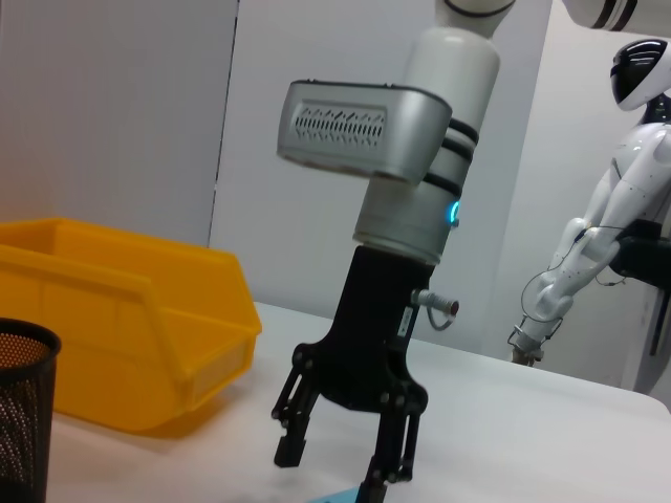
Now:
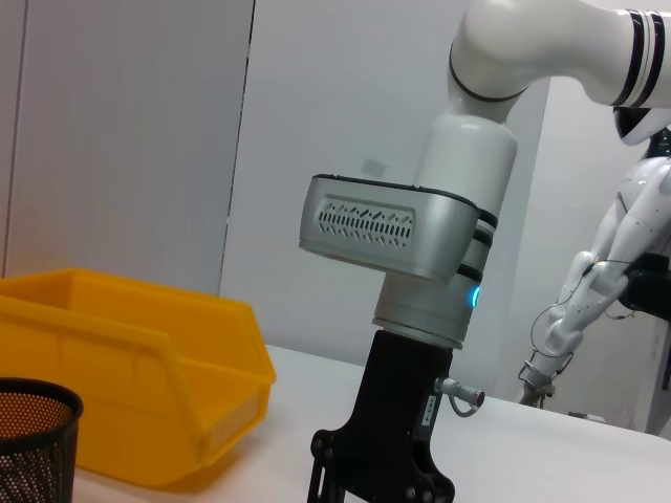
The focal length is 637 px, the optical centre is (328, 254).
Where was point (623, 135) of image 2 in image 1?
[619, 100]
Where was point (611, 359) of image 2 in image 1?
[601, 326]
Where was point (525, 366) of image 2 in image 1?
[515, 331]
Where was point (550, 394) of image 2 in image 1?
[539, 359]
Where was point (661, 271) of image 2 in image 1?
[652, 238]
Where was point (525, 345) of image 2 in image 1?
[516, 311]
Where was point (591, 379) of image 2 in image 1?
[580, 345]
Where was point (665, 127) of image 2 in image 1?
[662, 92]
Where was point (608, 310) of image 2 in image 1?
[599, 276]
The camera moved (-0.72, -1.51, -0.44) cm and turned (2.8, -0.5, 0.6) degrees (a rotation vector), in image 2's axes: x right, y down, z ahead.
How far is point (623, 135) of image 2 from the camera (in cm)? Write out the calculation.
Same point in image 1: (619, 100)
Lens distortion: small
Corrected for the turn = (619, 100) rotated by (-2.8, 0.5, -0.6) degrees = (621, 129)
Shift in y = 129 − 135 = -6 px, too small to triangulate
Depth ≈ 189.6 cm
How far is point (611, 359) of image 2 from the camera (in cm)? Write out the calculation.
Same point in image 1: (601, 326)
Lens distortion: small
Corrected for the turn = (601, 326) rotated by (-2.8, 0.5, -0.6) degrees = (610, 355)
Shift in y = 355 − 359 = -4 px, too small to triangulate
Depth ≈ 241.5 cm
